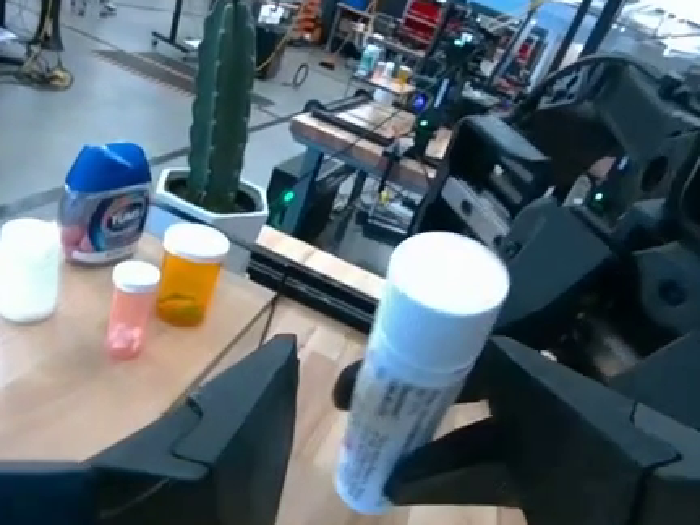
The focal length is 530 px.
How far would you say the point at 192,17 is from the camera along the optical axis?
5.325m

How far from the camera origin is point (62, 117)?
3.129m

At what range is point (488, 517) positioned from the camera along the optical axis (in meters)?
0.523

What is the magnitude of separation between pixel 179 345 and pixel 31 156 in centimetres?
270.9

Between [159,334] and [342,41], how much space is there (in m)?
5.503

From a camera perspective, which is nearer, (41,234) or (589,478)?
(589,478)

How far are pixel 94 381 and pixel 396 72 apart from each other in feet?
6.913

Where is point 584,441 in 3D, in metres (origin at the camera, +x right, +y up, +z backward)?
(0.031, -0.024, -0.069)

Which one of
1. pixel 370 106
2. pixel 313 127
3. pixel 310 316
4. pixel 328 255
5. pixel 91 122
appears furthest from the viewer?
pixel 91 122

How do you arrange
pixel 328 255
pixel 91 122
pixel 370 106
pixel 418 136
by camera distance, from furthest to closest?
pixel 91 122, pixel 370 106, pixel 418 136, pixel 328 255

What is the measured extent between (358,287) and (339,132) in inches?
42.30

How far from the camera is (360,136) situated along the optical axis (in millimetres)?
1803

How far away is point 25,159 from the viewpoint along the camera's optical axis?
2549mm

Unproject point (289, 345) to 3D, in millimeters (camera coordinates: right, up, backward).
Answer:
(-11, -16, -98)

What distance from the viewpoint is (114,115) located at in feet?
11.299

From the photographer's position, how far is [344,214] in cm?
262.5

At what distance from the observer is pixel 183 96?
431.2cm

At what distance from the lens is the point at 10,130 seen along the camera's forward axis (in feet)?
9.022

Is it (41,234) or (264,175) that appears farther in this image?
(264,175)

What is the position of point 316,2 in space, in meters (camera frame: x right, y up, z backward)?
(-0.325, 2.563, -5.184)

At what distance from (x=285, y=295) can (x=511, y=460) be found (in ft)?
2.220

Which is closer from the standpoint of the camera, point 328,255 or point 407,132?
point 328,255

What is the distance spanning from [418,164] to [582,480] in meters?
1.710
